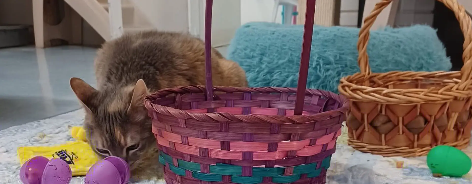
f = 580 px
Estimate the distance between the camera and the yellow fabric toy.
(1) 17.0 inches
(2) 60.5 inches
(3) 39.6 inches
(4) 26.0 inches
(3)
